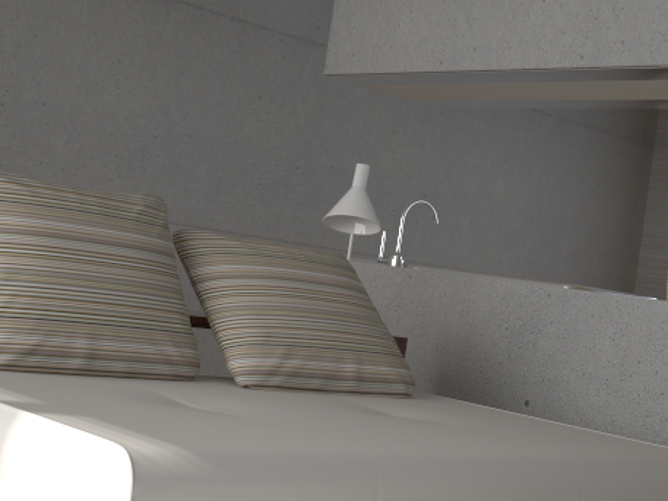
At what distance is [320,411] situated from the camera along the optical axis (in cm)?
390

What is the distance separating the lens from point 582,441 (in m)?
4.01

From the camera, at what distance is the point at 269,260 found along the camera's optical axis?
4662 millimetres

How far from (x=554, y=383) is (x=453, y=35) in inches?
70.1

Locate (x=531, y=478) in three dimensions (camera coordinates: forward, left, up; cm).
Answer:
(345, -53, -61)

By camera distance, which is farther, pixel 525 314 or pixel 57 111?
pixel 57 111

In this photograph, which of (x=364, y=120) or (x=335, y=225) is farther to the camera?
(x=364, y=120)

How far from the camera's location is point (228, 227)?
7616mm

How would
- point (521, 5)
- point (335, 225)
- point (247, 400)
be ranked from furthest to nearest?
point (521, 5)
point (335, 225)
point (247, 400)

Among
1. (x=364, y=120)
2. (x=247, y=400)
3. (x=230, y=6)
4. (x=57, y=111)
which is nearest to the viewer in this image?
(x=247, y=400)

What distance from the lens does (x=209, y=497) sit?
2788mm

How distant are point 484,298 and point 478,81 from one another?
1141mm

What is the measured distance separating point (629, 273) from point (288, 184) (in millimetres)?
3443

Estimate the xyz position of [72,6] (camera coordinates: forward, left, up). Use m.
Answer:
(6.89, 1.35, 1.27)

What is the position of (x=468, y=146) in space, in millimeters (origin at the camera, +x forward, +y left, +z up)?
(8798, -921, 711)

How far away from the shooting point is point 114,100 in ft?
23.3

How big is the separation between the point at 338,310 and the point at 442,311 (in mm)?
1371

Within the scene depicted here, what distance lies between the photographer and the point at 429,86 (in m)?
6.65

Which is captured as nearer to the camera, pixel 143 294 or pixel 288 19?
pixel 143 294

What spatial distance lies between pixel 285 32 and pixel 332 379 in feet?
12.2

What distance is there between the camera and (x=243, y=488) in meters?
2.84

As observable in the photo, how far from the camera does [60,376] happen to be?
3.94 m

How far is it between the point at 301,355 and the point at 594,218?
572 centimetres
